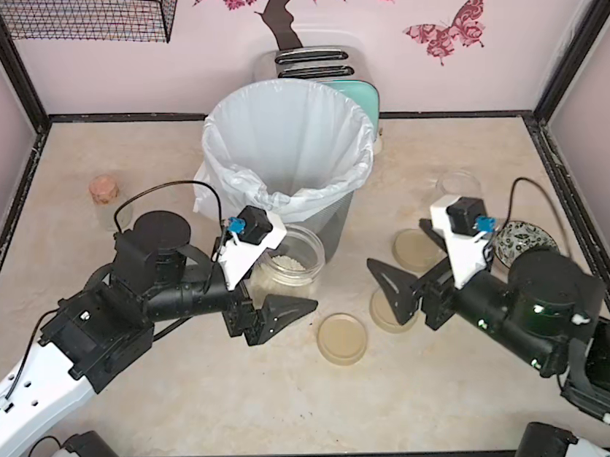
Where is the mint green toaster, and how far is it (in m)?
(345, 69), 1.075 m
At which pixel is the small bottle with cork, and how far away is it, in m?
(103, 188), 0.967 m
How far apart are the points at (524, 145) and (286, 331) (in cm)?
83.3
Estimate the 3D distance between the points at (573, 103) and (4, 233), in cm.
127.2
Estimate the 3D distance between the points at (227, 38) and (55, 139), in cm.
46.5
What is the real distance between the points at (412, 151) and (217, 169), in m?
0.568
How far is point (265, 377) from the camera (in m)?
0.864
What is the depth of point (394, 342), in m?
0.899
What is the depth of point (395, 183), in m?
1.126
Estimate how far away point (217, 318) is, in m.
0.930
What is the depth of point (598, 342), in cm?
50.0
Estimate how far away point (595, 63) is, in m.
1.115
